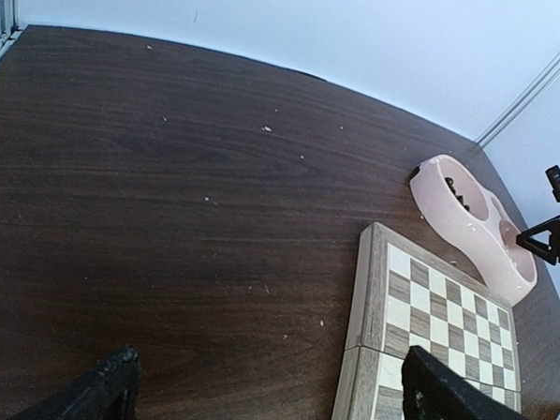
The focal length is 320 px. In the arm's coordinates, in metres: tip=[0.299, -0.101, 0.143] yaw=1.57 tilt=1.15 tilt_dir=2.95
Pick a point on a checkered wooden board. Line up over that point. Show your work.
Checkered wooden board: at (413, 300)
Going straight down, the gripper lands at: (196, 393)
Gap right in the picture ≈ 0.201 m
Gap up in the picture ≈ 0.090 m
Picture right, in the arm's axes = (cos(yaw), sin(yaw)) = (cos(1.57), sin(1.57)) = (0.001, 1.000)
Picture up, in the arm's axes = (-sin(yaw), cos(yaw)) = (-1.000, 0.001)
Move = gap right * picture right + gap up * picture up = 0.201 * (0.001, 1.000) + 0.090 * (-1.000, 0.001) = (-0.090, 0.201) m
Goal = tip + move = (0.299, -0.101) + (-0.090, 0.201) = (0.209, 0.100) m
Length of the move = sqrt((-0.090)^2 + 0.201^2) = 0.220 m
Already lined up (within 0.02 m)? 0.220 >= 0.02, so no
